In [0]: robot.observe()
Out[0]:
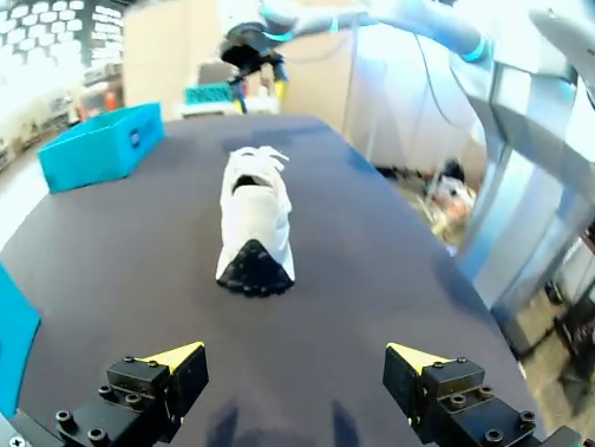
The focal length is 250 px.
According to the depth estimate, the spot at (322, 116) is 2.21 meters from the camera.
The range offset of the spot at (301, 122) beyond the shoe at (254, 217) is 0.78 meters.
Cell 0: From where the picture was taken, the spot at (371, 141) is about 2.36 meters away.
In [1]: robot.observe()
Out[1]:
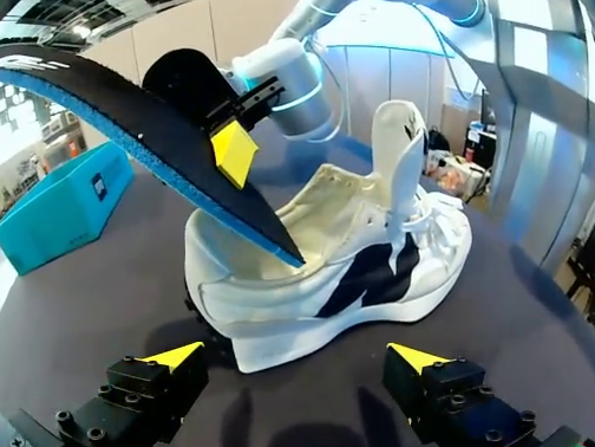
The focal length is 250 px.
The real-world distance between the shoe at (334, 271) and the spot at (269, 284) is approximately 0.04 meters.
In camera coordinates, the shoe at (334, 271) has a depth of 0.15 meters.
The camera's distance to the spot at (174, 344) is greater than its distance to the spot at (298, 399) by 0.04 meters.
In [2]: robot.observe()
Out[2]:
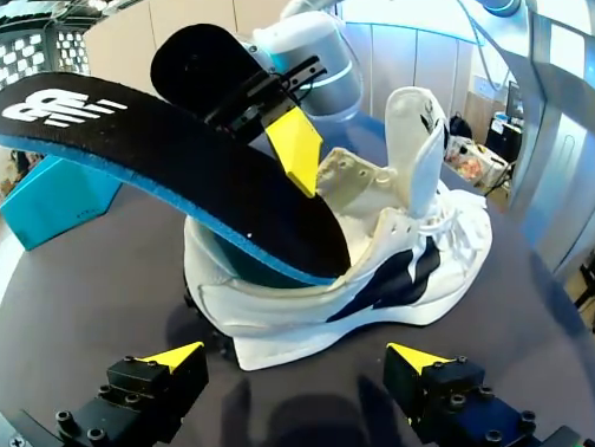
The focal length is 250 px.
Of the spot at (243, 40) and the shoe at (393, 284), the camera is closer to the shoe at (393, 284).
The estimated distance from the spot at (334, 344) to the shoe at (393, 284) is 0.07 meters.
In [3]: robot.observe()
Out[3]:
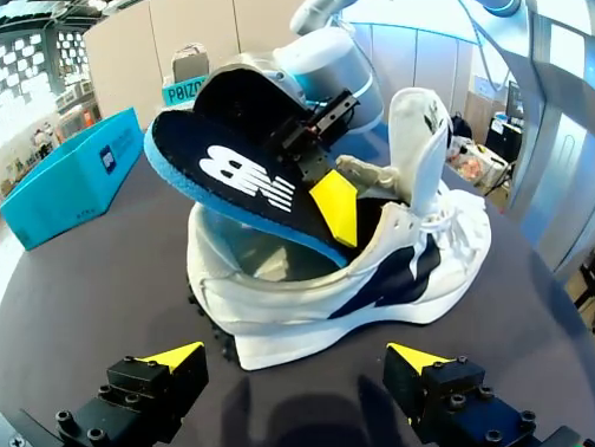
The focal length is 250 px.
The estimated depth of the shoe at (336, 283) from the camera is 0.13 meters.
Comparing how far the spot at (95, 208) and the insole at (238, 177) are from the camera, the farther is the spot at (95, 208).
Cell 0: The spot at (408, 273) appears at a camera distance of 0.32 meters.
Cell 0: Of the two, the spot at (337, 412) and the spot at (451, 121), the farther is the spot at (451, 121).
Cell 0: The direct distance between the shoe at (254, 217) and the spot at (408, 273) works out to 0.23 meters.
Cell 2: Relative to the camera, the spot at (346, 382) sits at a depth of 0.16 meters.
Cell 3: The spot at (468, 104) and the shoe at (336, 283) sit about 3.06 meters from each other.
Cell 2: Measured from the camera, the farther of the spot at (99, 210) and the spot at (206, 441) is the spot at (99, 210).
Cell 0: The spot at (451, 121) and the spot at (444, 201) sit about 0.99 meters from each other.
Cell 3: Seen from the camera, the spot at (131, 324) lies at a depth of 0.20 meters.
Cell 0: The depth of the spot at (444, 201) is 2.08 meters.
